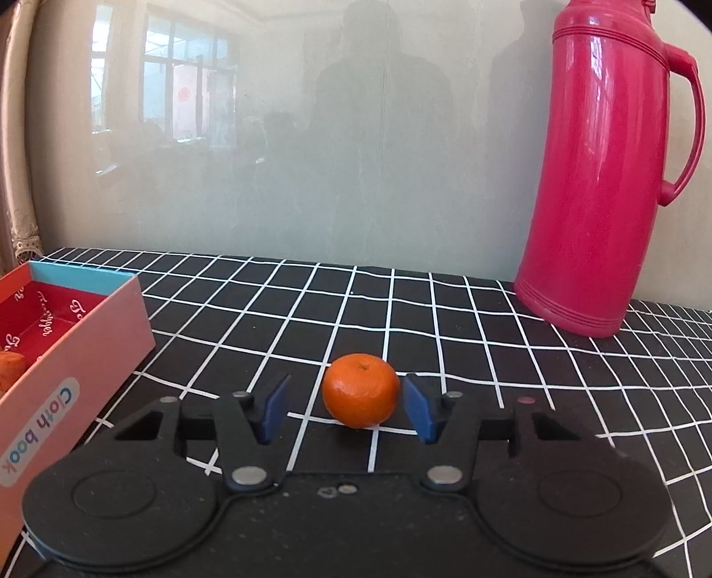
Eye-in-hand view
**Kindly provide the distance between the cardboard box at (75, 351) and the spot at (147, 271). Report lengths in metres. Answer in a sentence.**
Going straight from the cardboard box at (75, 351) to the spot at (147, 271) covers 0.215 m.

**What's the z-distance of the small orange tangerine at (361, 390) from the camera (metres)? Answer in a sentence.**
From the viewpoint of this photo, the small orange tangerine at (361, 390) is 0.153 m away.

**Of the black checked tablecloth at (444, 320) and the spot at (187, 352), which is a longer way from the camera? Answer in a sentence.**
Out of the black checked tablecloth at (444, 320) and the spot at (187, 352), the one further from the camera is the black checked tablecloth at (444, 320).

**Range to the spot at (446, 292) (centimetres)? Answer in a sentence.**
The spot at (446, 292) lies at roughly 31.0 cm from the camera.

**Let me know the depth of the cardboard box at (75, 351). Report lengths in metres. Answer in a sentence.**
The cardboard box at (75, 351) lies at roughly 0.131 m from the camera.

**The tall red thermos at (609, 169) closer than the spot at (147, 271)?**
Yes.

